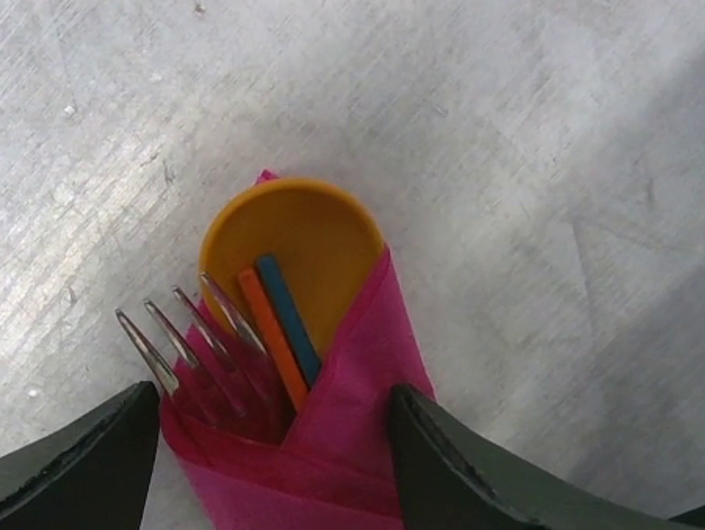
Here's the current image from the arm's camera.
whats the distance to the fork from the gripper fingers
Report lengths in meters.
0.014 m
